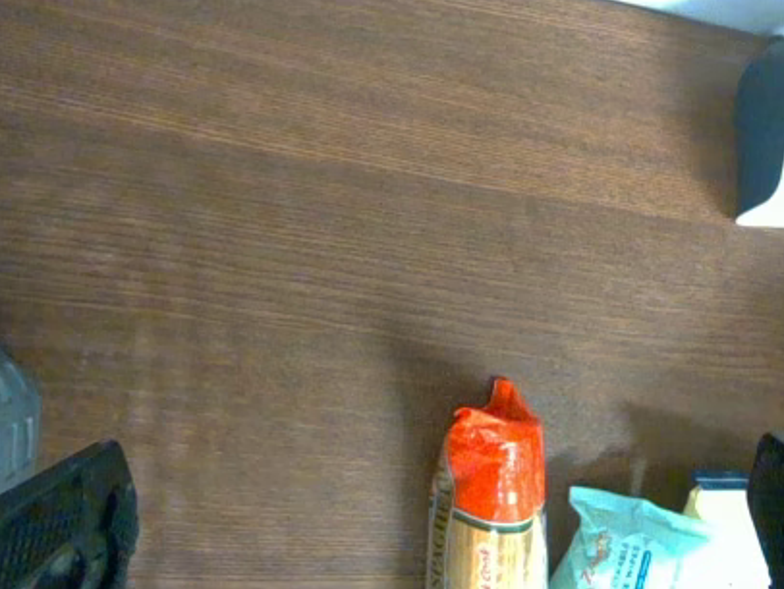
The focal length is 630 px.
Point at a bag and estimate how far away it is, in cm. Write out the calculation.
Position in the image: (489, 487)
Edge pixels: (433, 487), (543, 487)
Span in the image = 543 - 433 = 110 px
Actual span ≈ 6.1 cm
Depth = focal length * actual span / span in the image = 630 * 6.1 / 110 = 34.9 cm
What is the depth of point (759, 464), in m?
0.09
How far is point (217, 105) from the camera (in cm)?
38.2
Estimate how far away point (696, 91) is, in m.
0.46
